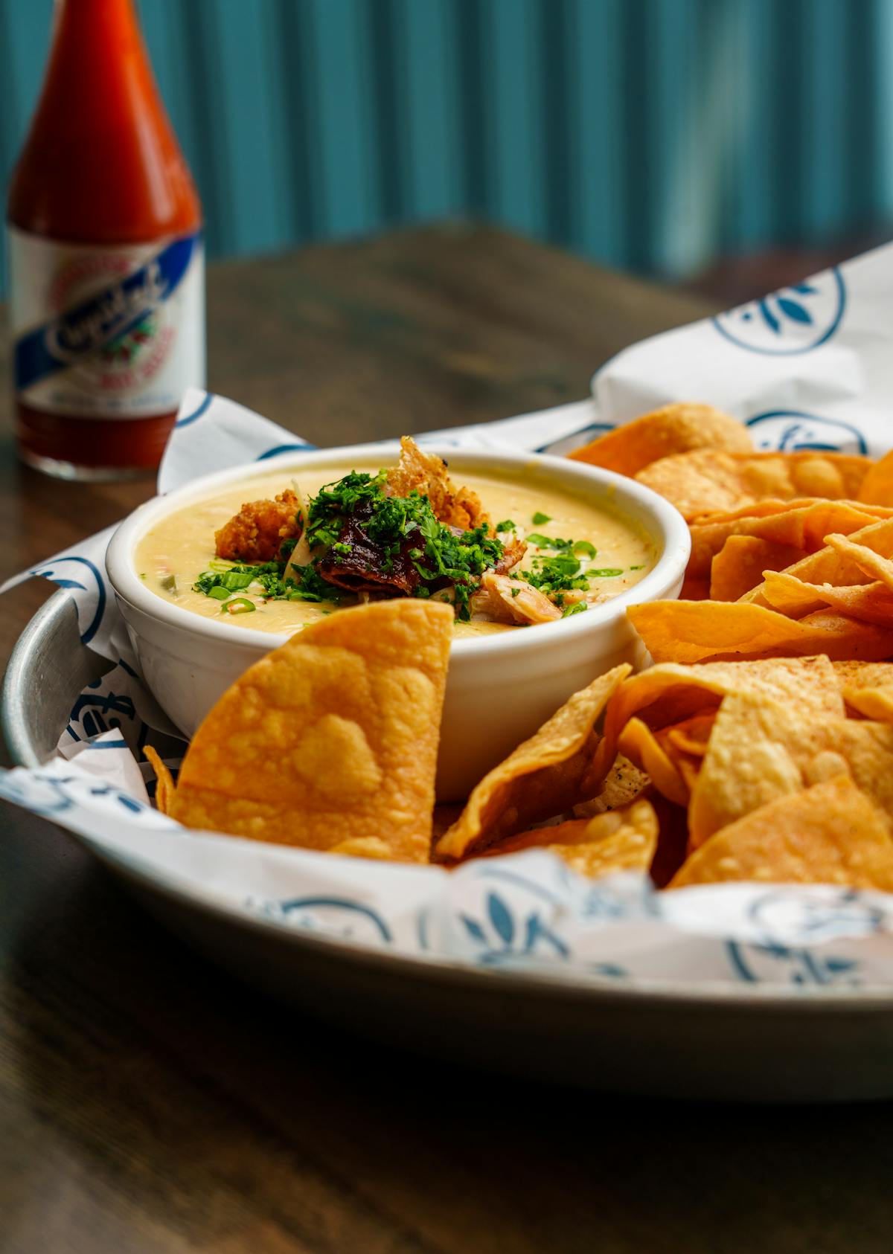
Prompt: In terms of distance from the camera, does the queso cheese dip exceed the white ceramic bowl? (Y/N)
Response: Y

Prompt: Depth comparison between the fried chicken piece seen at (435, 487) and the tortilla chip seen at (329, 738): which is farther?
Response: the fried chicken piece

Prompt: How far are the white ceramic bowl seen at (477, 665) and the tortilla chip seen at (329, 738) from each other? Measure in cm.
Response: 4.4 centimeters

